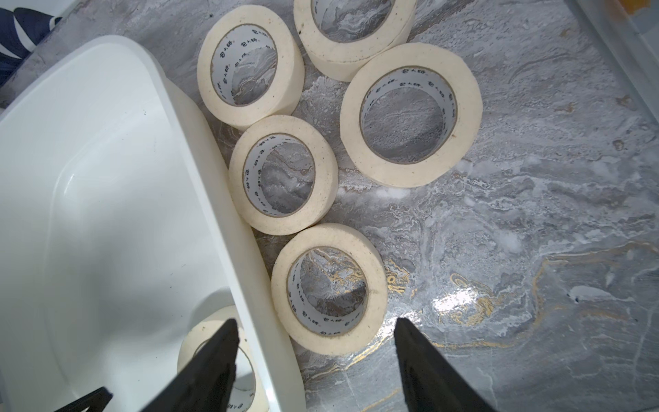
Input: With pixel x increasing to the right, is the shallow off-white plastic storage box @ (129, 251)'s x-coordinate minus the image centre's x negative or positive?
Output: negative
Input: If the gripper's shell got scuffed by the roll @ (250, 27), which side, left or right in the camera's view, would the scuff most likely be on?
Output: left
